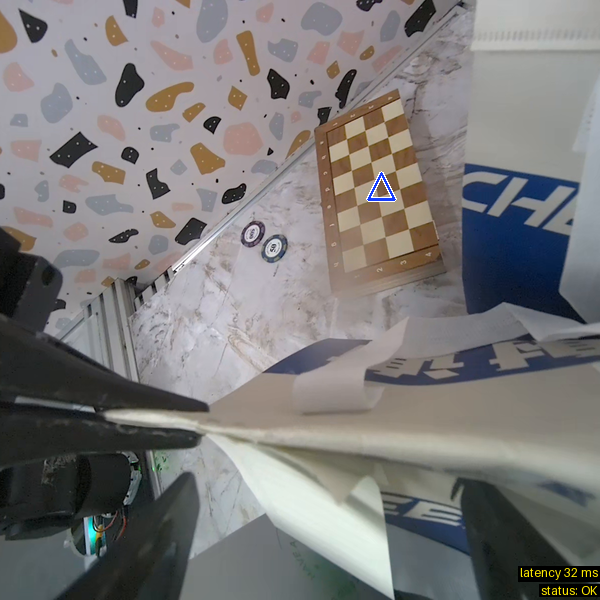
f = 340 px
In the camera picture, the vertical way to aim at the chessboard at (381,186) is up.
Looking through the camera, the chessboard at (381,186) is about three hundred eighty-four millimetres away.
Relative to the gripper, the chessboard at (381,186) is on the right.
